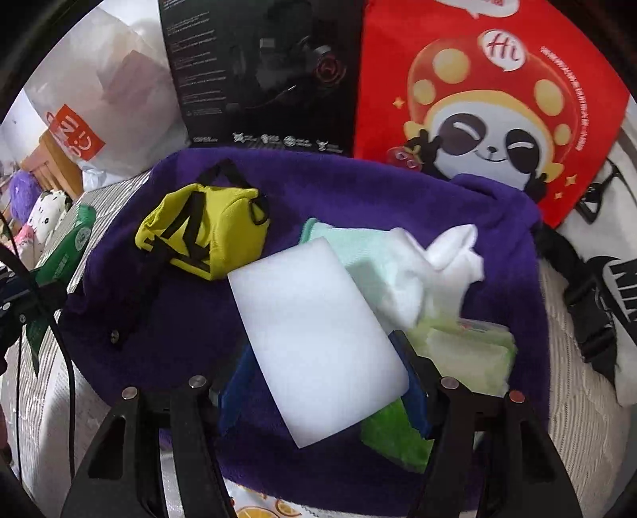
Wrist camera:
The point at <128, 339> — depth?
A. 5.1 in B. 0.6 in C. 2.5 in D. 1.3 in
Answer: A. 5.1 in
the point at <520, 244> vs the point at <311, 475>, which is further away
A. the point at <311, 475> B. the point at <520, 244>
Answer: B. the point at <520, 244>
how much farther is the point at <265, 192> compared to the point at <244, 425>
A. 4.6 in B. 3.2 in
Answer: B. 3.2 in
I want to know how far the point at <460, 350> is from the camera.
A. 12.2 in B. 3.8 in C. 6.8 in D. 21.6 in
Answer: B. 3.8 in
